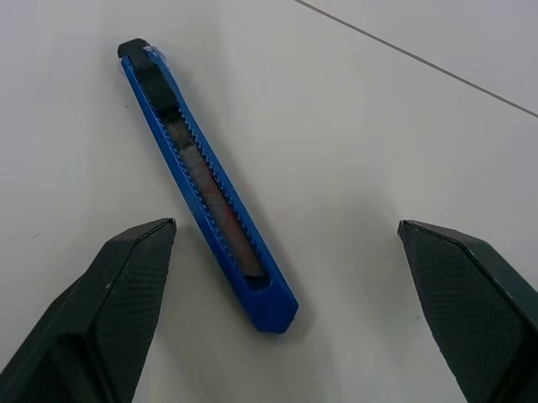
[request] Is the breadth of the blue cutter smaller than 3cm?
[reply] Yes.
